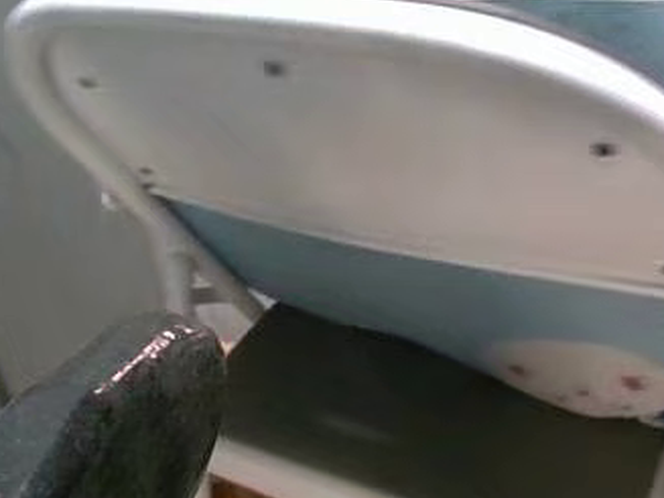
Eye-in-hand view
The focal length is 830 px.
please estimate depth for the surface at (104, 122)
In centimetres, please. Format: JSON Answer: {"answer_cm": 46.6}
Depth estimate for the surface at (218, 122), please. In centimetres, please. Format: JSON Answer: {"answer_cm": 41.6}
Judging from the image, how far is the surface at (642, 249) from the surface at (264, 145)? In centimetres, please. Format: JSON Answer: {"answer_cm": 18.7}
